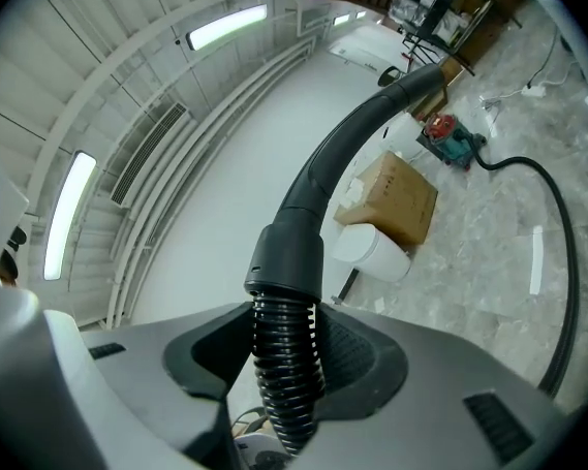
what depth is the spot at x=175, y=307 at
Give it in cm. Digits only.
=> 172
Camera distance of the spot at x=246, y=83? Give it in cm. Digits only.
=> 154
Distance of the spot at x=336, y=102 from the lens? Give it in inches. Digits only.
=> 84
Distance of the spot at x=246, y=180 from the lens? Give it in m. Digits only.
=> 1.95
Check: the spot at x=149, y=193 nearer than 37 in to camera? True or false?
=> False.
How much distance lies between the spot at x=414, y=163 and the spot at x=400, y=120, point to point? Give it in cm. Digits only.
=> 64
